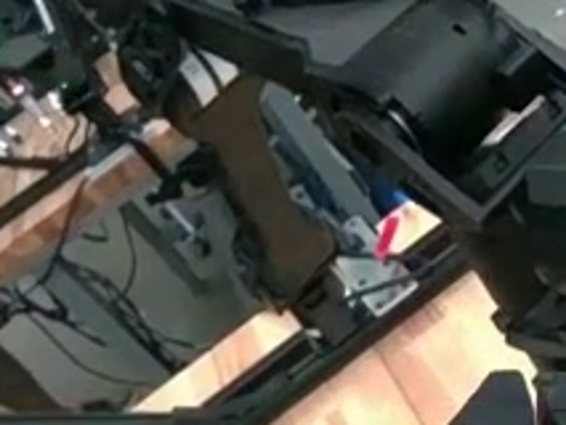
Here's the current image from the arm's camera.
[request] Identify the one closer to the camera: pixel 171,330 or pixel 17,213. Answer in JSON.
[reply] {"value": "pixel 17,213"}
[request] Estimate depth: pixel 309,351. Report lengths in mm. Answer in JSON.
[reply] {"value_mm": 856}
[request] Quick one: how much further out is pixel 322,272 than pixel 349,1? Report lengths in mm. Answer in JSON.
[reply] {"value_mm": 419}
[request] Now find how far pixel 261,166 is from pixel 349,1. Report lengths in mm. Answer in JSON.
[reply] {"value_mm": 287}
[request] What's the camera depth reading for pixel 283,3? Report lengths in mm. Answer in JSON.
[reply] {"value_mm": 402}
[request] Tell me the distance from the viewpoint to pixel 261,166. Report lengths in mm. Answer in JSON.
[reply] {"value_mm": 650}
[request] How far are pixel 171,330 and pixel 309,351 from each other? Report lengths in mm. Answer in JSON.
[reply] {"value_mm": 1380}
